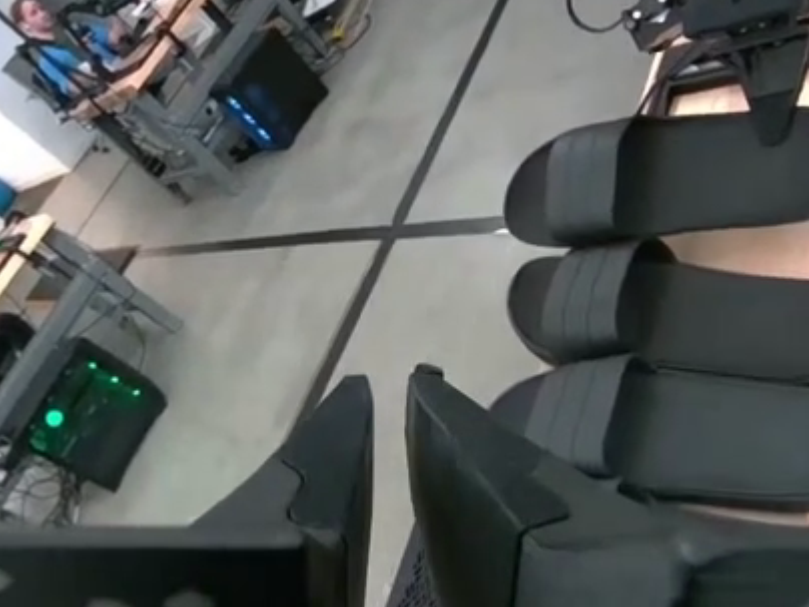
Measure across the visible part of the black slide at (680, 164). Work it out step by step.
True span ≈ 9.0 cm
Edge pixels: (676, 118), (688, 232)
Span in the image = sqrt((688 - 676)^2 + (232 - 118)^2) = 115 px
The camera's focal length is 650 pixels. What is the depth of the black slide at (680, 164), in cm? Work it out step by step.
Depth = focal length * true span / span in the image = 650 * 9.0 / 115 = 50.9 cm
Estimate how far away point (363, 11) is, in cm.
426.6
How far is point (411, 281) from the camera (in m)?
2.34
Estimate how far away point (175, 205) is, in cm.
427.6
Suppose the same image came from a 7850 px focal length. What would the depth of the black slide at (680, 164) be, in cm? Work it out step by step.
Depth = focal length * true span / span in the image = 7850 * 9.0 / 115 = 614.3 cm
